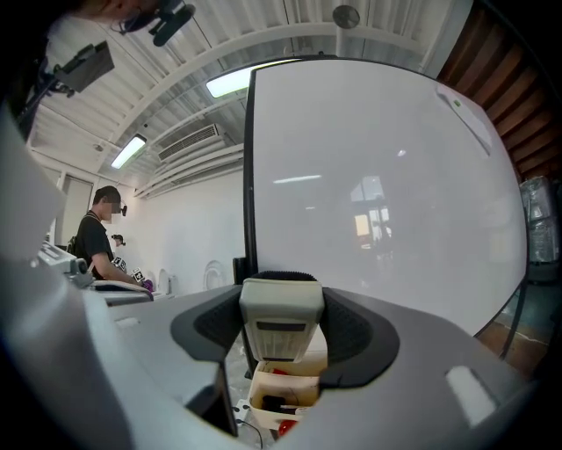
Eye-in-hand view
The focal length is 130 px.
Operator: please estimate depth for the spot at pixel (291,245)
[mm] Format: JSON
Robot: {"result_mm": 204}
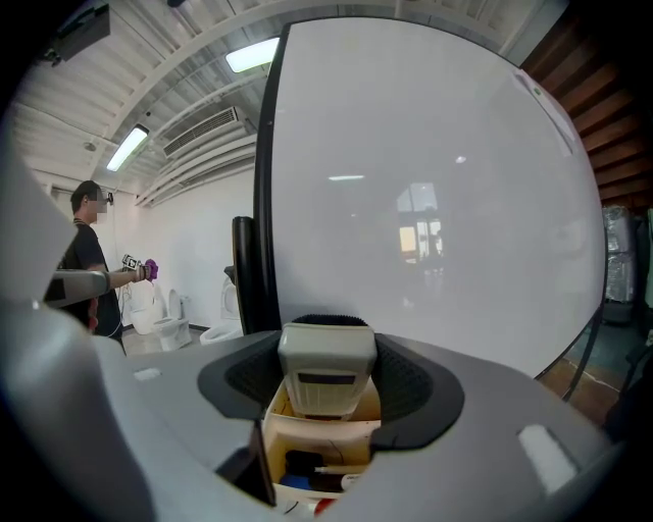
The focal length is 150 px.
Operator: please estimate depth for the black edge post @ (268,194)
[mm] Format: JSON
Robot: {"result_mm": 147}
